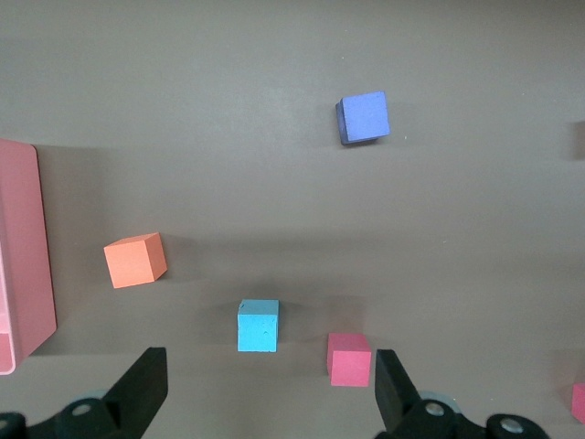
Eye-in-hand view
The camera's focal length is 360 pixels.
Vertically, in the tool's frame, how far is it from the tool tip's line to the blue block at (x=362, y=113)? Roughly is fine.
In the gripper's frame, the blue block at (x=362, y=113)'s up/down displacement from the approach line is 182 mm up.

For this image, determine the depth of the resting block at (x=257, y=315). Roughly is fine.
The resting block at (x=257, y=315) is at a depth of 513 mm.

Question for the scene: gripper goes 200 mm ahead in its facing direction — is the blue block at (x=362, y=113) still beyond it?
yes

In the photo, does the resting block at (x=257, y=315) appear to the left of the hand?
yes

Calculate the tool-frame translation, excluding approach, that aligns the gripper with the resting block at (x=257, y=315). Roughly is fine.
To center the resting block at (x=257, y=315) on the tool axis, the gripper moves 45 mm left and 100 mm down.

